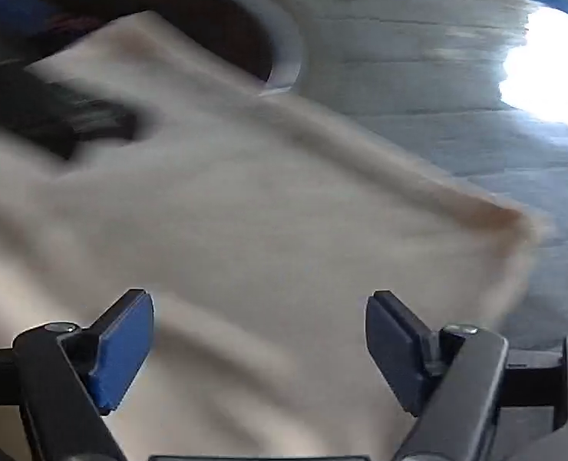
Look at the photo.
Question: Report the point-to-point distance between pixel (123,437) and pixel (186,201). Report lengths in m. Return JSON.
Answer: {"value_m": 0.112}

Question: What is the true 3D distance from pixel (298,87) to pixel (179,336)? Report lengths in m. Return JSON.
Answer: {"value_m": 0.181}

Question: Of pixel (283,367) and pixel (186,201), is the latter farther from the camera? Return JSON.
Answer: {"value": true}

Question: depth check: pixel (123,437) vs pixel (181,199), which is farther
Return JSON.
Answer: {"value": "pixel (181,199)"}

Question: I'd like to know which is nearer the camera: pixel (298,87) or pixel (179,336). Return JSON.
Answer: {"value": "pixel (179,336)"}

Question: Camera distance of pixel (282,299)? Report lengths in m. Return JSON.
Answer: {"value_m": 0.223}

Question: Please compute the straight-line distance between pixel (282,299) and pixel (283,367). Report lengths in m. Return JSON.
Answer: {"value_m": 0.030}

